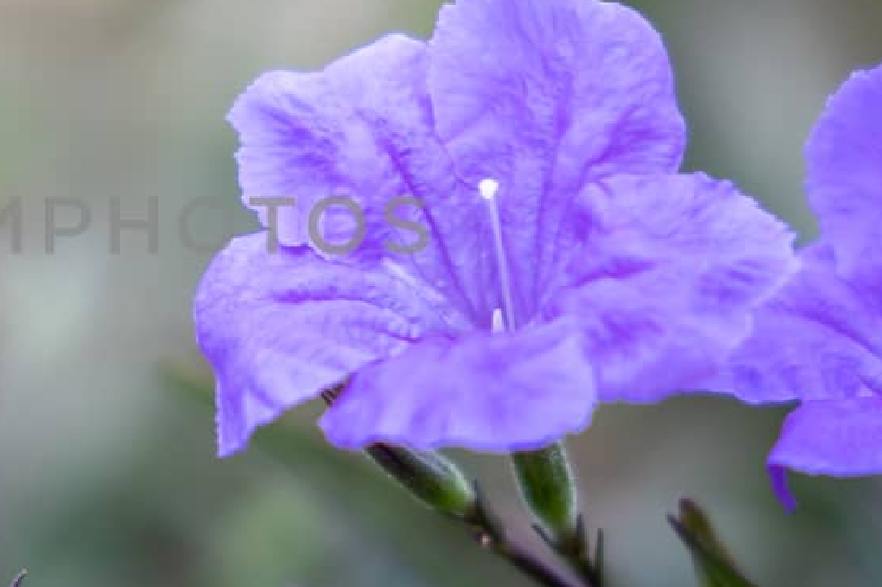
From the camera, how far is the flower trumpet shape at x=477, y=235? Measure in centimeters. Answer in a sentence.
Looking through the camera, the flower trumpet shape at x=477, y=235 is about 18.8 centimetres away.
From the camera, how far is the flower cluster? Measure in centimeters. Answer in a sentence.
Looking through the camera, the flower cluster is about 16.8 centimetres away.
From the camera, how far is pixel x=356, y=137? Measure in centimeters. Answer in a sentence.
Looking through the camera, pixel x=356, y=137 is about 18.2 centimetres away.
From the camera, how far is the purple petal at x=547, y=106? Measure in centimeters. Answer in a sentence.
Looking through the camera, the purple petal at x=547, y=106 is about 18.1 centimetres away.
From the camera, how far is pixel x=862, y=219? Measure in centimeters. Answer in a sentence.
Looking through the camera, pixel x=862, y=219 is about 17.4 centimetres away.
